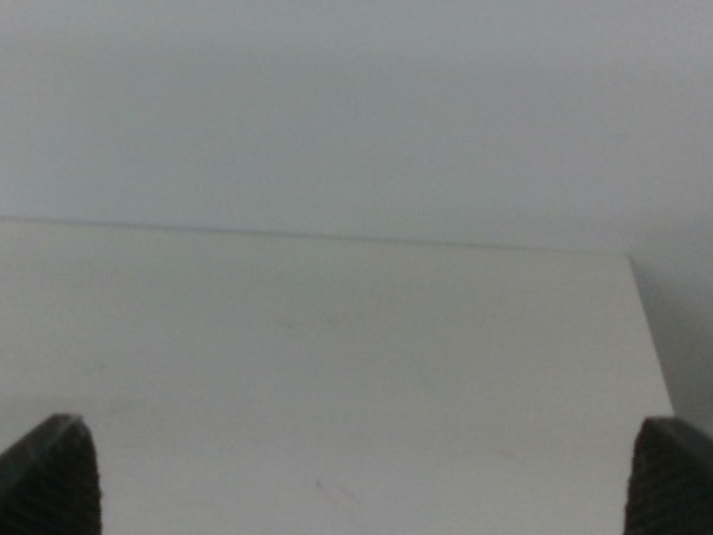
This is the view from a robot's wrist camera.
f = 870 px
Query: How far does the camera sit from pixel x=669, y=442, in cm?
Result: 10.9cm.
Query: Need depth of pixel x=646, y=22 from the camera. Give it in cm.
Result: Its depth is about 58.2cm.
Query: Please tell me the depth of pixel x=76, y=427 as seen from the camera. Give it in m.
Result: It's about 0.110m away.
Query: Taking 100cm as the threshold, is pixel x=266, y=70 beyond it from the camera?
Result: no
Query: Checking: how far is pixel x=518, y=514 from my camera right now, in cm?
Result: 53.2cm, roughly.
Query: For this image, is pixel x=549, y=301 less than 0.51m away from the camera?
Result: no
